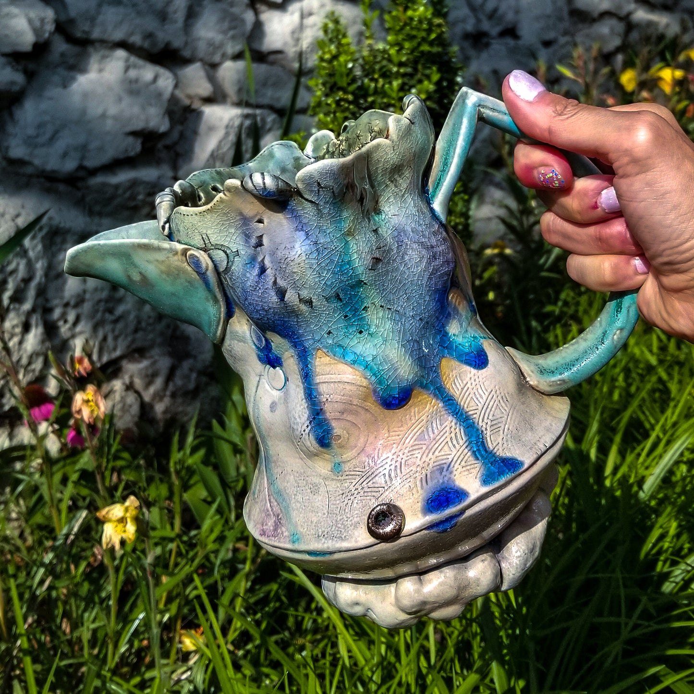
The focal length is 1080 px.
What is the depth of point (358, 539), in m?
0.708
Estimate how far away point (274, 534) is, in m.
0.752
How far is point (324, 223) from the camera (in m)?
0.679
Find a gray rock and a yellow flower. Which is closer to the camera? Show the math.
Gray rock: pixel (89, 112), depth ≈ 137.5 cm
Yellow flower: pixel (119, 522), depth ≈ 97.8 cm
Comparison: 97.8 < 137.5
Answer: yellow flower
